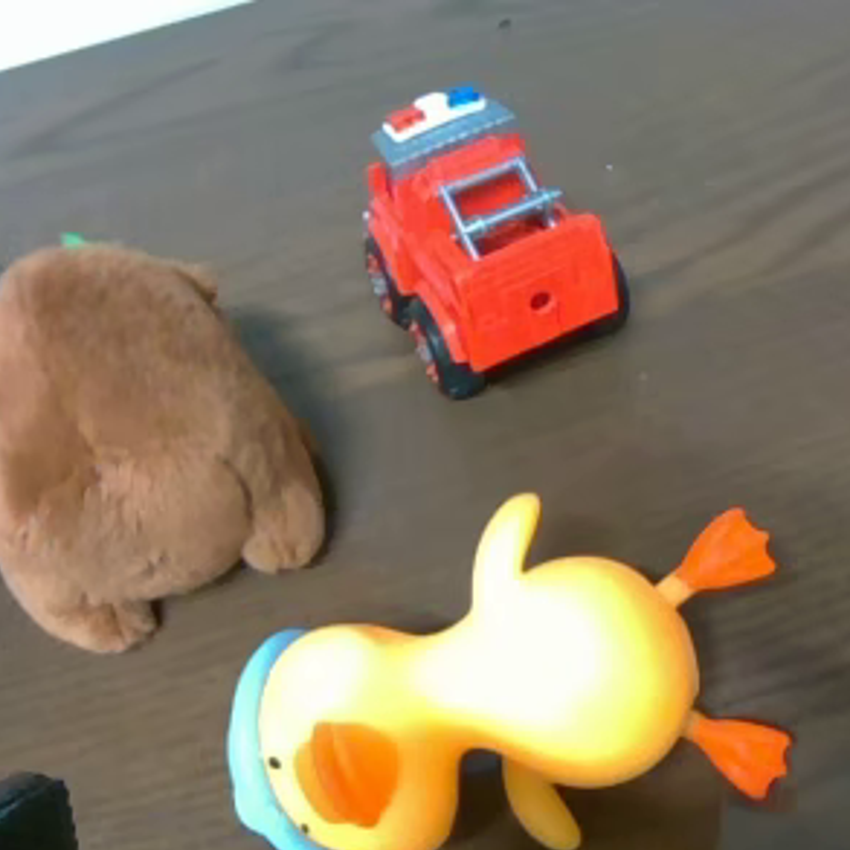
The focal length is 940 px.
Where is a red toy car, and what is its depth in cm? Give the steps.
Position in the image: (497, 274)
Edges: (414, 103), (531, 350)
Size in pixels = √((531 − 414)² + (350 − 103)²) = 273 px
True size ≈ 8.1 cm
Depth = focal length × true size ÷ size in pixels = 940 × 8.1 ÷ 273 = 27.9 cm
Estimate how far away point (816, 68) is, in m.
0.390
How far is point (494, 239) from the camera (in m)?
0.265
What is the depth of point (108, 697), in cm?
25.7
